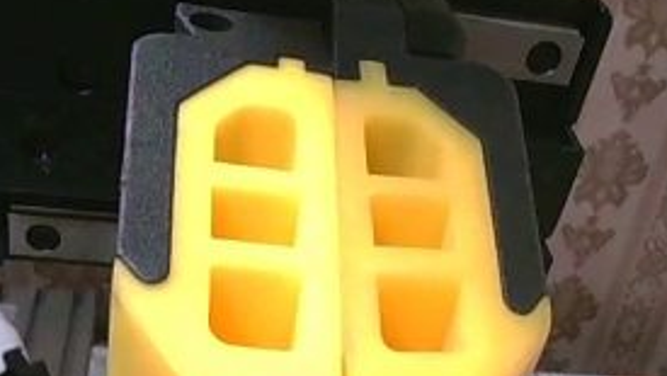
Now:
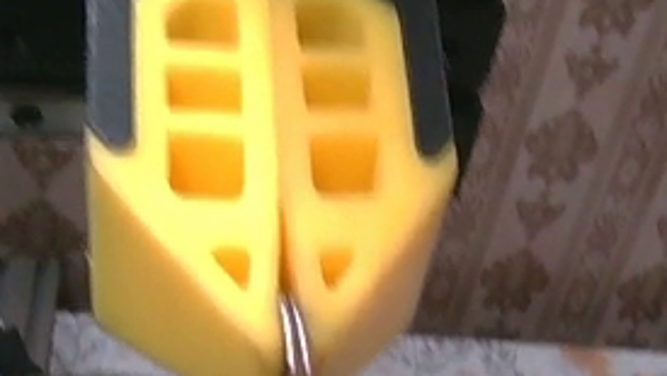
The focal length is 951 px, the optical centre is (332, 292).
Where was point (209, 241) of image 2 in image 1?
moved
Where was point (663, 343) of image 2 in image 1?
out of view
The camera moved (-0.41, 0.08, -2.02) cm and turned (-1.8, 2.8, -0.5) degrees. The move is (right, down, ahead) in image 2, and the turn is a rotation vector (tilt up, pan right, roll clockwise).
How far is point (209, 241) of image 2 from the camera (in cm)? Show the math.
In image 1: it moved, so can't triangulate
Depth ≈ 12.1 cm
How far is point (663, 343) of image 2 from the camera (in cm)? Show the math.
In image 1: out of view, so can't triangulate
Depth ≈ 95.6 cm
